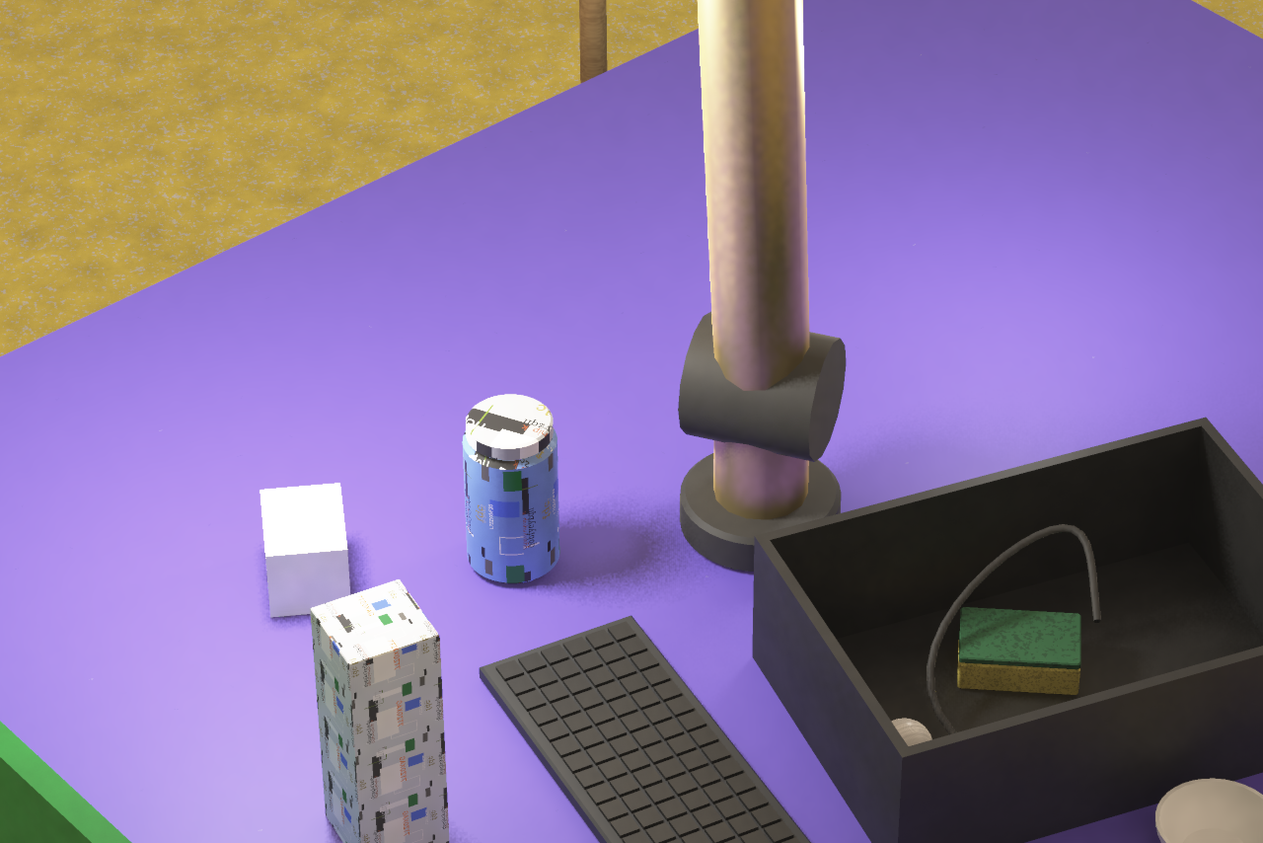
[INFO] the jar at <511, 489> distance from lens: 3.0m
[INFO] the box at <381, 718> depth value: 2.7m
[INFO] real distance the box at <381, 718> to the jar at <511, 489>: 0.3m
[INFO] depth at the spot at <546, 645>: 2.9m
[INFO] nearer of the sponge at <1019, 651> and the spot at <206, 191>: the sponge at <1019, 651>
[INFO] the spot at <419, 311> depth estimate: 3.3m
[INFO] direct distance the spot at <65, 563>–the sponge at <1019, 651>: 0.8m
[INFO] the spot at <1177, 366> z distance from camera: 3.2m
